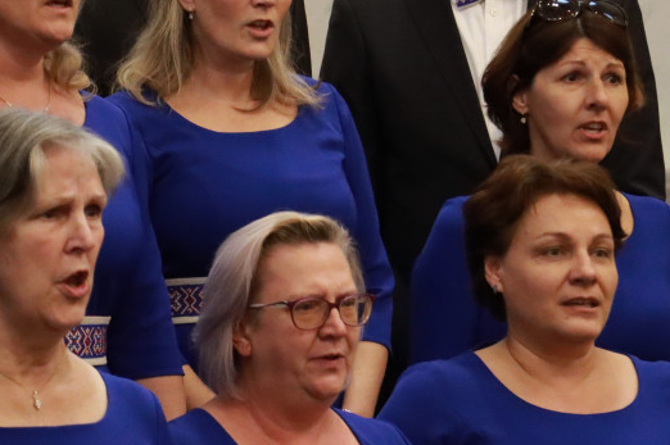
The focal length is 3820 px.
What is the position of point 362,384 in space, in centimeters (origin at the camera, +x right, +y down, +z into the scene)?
(5, 30, 700)

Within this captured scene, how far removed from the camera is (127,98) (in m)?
6.90

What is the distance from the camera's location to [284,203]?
6762 millimetres

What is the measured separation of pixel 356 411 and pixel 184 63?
2.34ft

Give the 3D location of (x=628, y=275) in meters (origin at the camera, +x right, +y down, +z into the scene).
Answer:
(0.53, 0.09, 6.84)

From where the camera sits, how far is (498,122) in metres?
7.36

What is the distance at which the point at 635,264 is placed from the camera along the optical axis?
6850 mm

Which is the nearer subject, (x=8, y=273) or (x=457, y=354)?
(x=8, y=273)

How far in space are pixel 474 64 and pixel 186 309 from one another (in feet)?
5.29

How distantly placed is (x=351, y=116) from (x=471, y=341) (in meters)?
0.77

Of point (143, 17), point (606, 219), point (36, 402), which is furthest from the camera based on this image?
point (143, 17)

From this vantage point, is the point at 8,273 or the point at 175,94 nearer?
the point at 8,273

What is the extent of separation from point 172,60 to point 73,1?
20.1 inches

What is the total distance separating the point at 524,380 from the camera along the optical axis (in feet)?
20.8

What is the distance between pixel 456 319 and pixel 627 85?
78 cm

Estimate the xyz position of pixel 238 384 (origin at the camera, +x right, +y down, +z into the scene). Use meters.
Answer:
(-0.15, 0.25, 5.81)

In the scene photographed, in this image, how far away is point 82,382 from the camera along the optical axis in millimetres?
5319

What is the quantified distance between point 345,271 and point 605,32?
1.58 metres

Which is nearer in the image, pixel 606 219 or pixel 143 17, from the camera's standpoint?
pixel 606 219

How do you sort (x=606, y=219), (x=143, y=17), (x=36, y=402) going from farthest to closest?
(x=143, y=17), (x=606, y=219), (x=36, y=402)

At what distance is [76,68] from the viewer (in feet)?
22.0

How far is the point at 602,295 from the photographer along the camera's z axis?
632 centimetres

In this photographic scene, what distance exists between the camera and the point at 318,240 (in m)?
5.84
